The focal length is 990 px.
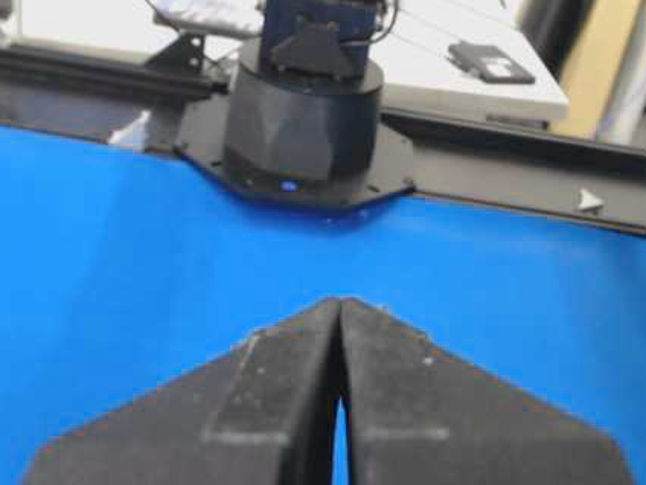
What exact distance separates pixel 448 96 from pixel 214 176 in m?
0.400

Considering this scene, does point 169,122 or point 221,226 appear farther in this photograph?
point 169,122

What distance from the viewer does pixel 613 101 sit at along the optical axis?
2001mm

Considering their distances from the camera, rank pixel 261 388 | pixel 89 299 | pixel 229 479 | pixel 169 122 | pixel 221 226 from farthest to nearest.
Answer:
pixel 169 122 > pixel 221 226 > pixel 89 299 > pixel 261 388 > pixel 229 479

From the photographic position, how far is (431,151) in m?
0.861

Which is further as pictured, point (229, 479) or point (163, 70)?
point (163, 70)

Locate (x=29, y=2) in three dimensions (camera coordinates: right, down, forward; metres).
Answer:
(-0.302, -0.247, 1.038)

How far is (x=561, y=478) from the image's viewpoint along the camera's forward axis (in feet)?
0.275

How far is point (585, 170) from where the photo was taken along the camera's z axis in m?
0.887

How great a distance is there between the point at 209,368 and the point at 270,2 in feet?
2.127

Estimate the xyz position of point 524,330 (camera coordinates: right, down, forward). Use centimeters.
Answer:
(13.8, 6.0, 67.3)

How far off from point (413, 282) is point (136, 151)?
0.248m

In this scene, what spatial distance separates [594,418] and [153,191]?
0.356m

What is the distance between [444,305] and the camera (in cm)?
68.3

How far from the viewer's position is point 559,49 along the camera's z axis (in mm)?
1920

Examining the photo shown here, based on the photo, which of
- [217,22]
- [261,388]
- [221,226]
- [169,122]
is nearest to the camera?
[261,388]

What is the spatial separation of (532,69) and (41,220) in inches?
26.45

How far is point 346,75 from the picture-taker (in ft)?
2.481

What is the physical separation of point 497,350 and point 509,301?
0.188 feet

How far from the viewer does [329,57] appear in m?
0.749

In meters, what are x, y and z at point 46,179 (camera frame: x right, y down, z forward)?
(-0.200, -0.046, 0.726)

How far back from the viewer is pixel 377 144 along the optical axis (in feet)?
2.694
